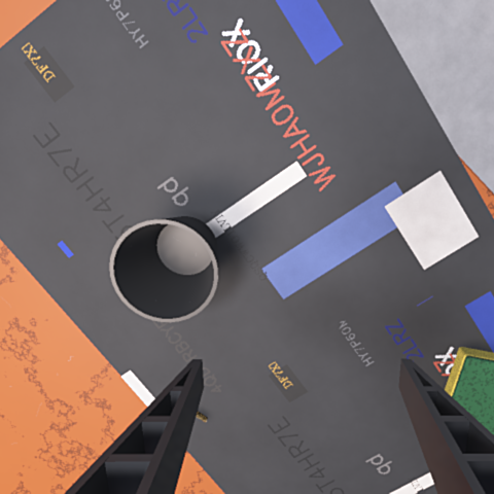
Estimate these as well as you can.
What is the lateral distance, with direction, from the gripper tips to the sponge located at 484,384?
18.8 centimeters to the right

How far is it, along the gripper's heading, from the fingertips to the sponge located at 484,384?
21.6 centimeters

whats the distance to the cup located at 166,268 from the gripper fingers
27.2 centimeters

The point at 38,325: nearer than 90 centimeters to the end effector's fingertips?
Yes

